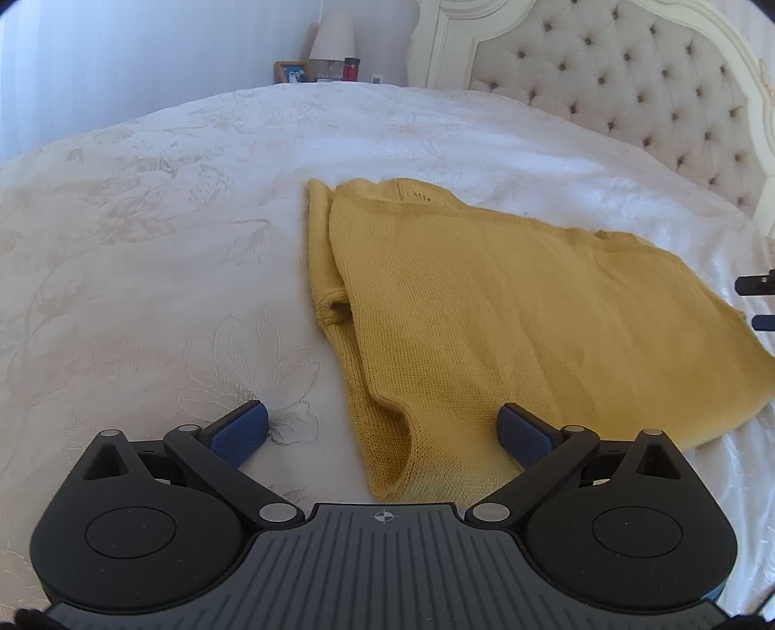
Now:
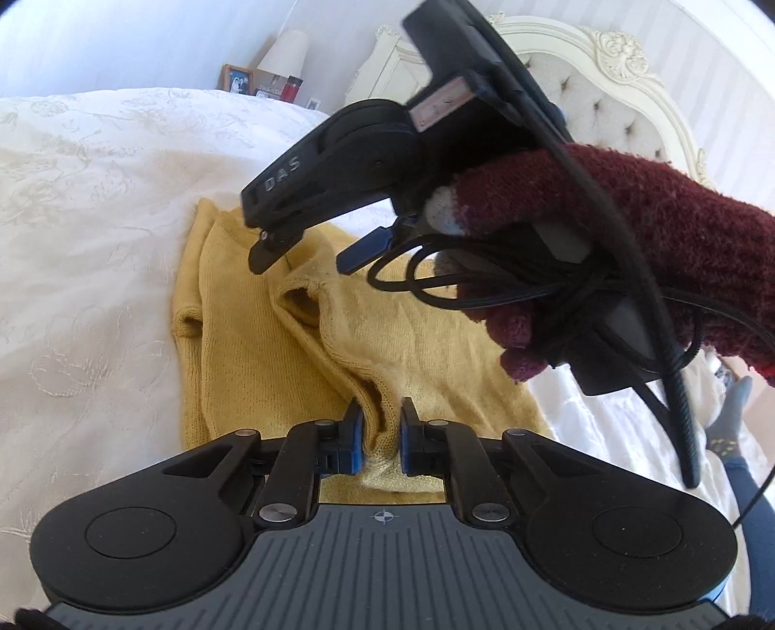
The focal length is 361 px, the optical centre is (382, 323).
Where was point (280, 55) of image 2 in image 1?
[328, 41]
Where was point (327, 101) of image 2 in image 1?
[389, 74]
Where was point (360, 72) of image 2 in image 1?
[414, 39]
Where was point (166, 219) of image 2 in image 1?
[278, 206]
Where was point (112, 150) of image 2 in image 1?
[196, 156]
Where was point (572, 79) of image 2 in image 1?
[621, 6]
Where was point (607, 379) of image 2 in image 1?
moved
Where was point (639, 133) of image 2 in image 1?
[700, 51]
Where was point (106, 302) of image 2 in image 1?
[238, 297]
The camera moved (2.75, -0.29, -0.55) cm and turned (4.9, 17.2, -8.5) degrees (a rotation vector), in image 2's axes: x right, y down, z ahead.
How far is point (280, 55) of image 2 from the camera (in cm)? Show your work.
In image 1: (328, 41)
Lens distortion: too large to triangulate
Estimated depth ≈ 121.6 cm
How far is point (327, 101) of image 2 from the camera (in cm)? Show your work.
In image 1: (389, 74)
Lens distortion: too large to triangulate
Estimated depth ≈ 144.5 cm
